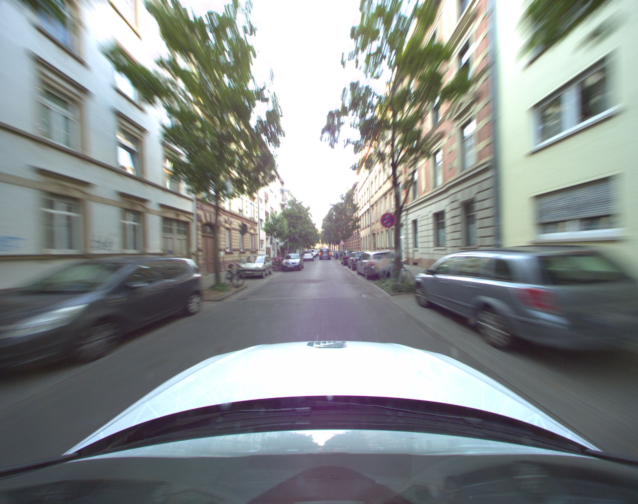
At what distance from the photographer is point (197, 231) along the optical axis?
608 inches

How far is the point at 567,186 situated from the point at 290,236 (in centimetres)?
3360

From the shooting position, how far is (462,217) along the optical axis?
37.3 ft

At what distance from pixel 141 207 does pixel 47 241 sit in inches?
162

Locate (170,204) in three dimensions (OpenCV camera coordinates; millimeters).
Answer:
(-8278, -2450, 12888)

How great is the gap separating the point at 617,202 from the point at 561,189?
1489 mm

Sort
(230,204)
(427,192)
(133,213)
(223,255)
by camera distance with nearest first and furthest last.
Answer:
1. (133,213)
2. (427,192)
3. (223,255)
4. (230,204)

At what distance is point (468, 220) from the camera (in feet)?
37.2

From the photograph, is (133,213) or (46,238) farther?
(133,213)

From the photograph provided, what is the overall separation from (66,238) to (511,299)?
12341mm

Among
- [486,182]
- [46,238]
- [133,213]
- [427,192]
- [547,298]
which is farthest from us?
[427,192]

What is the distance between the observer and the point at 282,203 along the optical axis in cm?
4658

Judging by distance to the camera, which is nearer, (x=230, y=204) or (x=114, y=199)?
(x=114, y=199)

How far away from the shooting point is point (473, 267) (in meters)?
4.27

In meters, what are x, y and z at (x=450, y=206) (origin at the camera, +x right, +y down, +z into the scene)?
(6.49, -2.23, 12.22)

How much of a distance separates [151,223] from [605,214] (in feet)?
53.4

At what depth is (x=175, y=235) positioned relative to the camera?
1367 centimetres

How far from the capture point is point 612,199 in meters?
5.56

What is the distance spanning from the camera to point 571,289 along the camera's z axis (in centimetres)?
289

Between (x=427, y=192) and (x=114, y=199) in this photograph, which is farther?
(x=427, y=192)

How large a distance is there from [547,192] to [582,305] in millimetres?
6193

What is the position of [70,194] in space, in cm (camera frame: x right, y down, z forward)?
(-832, -182, 785)

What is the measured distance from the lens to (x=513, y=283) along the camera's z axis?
326 centimetres
